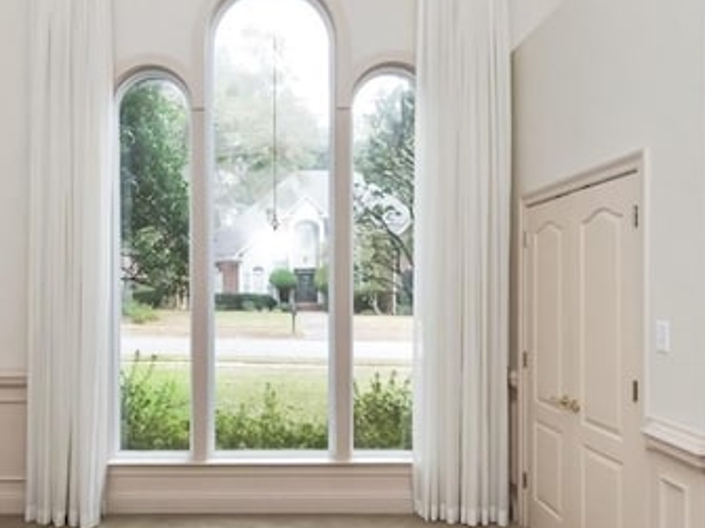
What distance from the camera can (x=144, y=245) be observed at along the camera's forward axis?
13.7 ft

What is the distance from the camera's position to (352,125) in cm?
424

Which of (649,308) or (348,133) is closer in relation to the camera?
(649,308)

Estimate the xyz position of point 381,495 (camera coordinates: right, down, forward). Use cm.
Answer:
(15, 141, 422)

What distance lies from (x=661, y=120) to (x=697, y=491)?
1.37 m

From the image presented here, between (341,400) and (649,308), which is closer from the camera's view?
(649,308)

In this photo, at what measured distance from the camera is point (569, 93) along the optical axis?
11.5 feet

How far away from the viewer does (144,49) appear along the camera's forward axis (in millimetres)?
3988

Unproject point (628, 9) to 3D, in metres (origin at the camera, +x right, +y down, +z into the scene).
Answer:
(1.15, -1.09, 2.96)

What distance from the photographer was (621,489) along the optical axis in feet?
10.3

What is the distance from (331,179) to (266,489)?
1.97 meters

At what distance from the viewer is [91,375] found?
378cm

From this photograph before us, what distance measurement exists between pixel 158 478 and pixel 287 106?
2.49 meters

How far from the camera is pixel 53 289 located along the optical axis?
377cm

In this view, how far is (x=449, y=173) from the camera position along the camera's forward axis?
13.4ft

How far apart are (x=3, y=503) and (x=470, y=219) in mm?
3377

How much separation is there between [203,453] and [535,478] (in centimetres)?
194

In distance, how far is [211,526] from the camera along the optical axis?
386 centimetres

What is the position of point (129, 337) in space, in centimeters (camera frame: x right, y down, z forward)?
(-146, 48, 417)

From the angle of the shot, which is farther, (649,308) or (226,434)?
(226,434)

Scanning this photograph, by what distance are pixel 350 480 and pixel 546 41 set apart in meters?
2.81
